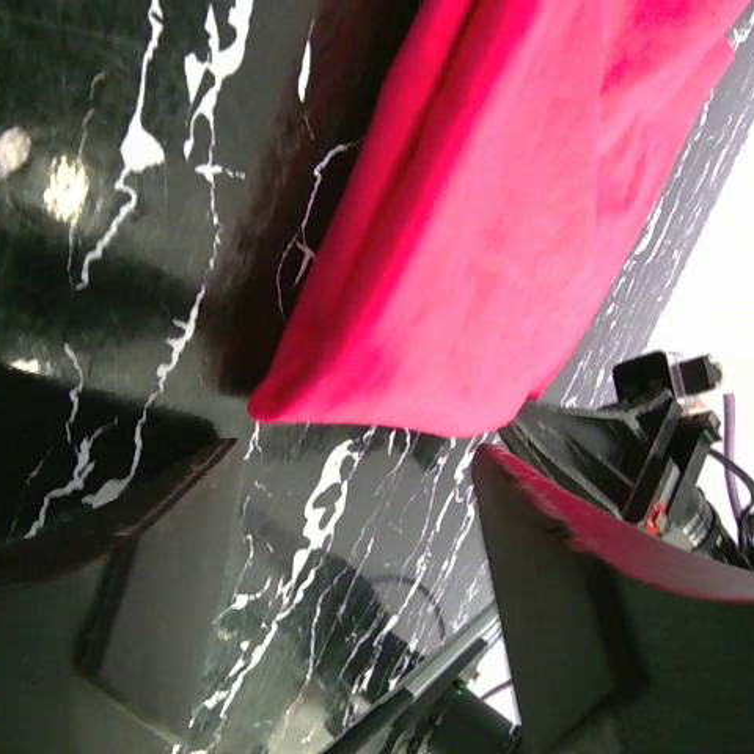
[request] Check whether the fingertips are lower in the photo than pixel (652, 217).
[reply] yes
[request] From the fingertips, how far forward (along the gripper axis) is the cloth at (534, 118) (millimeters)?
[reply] 85
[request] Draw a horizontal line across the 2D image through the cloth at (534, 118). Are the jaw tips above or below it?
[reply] below
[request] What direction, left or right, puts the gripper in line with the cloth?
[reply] right
